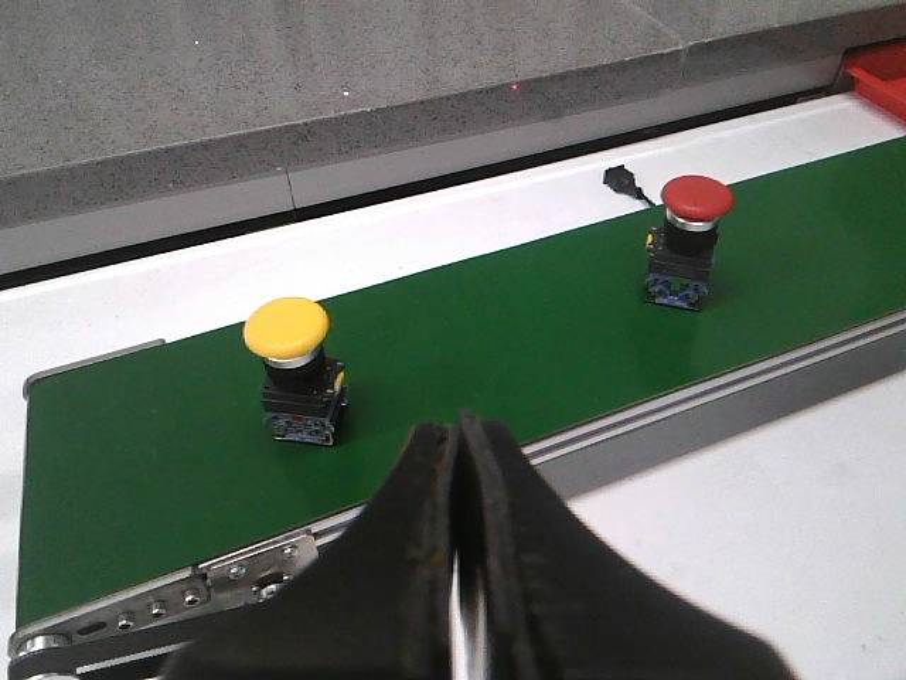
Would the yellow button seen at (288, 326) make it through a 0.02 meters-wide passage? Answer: No.
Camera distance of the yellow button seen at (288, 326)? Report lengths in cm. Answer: About 31.7 centimeters from the camera.
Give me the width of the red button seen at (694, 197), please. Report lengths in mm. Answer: Roughly 37 millimeters.
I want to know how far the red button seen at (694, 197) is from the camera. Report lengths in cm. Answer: It's about 37.7 centimeters away.
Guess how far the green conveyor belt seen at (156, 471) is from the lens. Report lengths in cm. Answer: 35.3 centimeters.
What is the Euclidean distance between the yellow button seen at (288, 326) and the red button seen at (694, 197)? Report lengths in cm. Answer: About 22.5 centimeters.
